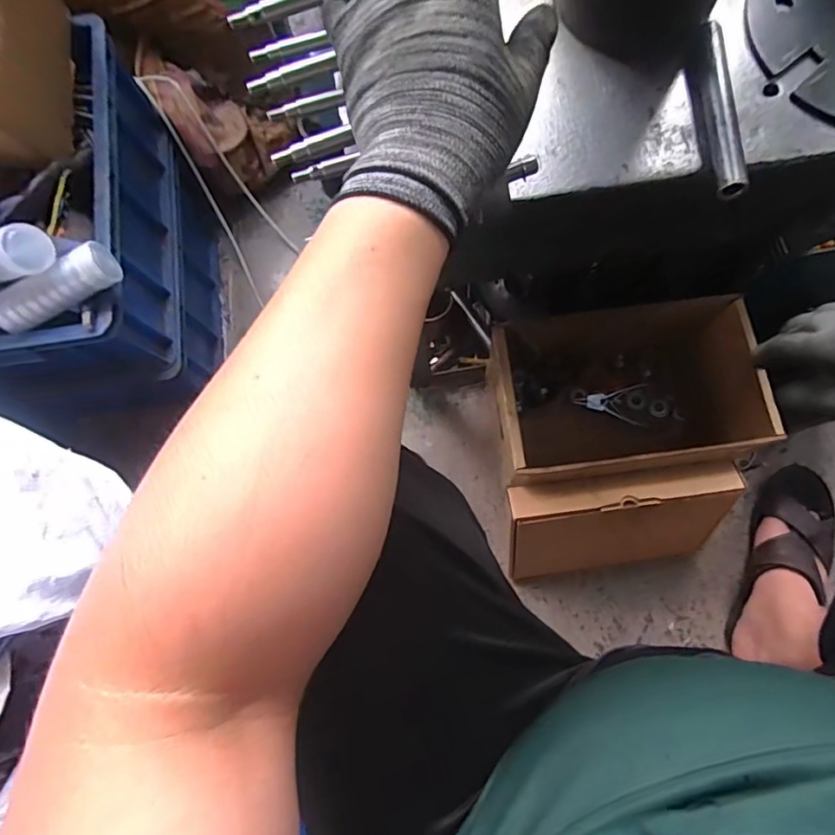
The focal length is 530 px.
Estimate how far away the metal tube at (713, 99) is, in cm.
40.4
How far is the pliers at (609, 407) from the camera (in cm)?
78.8
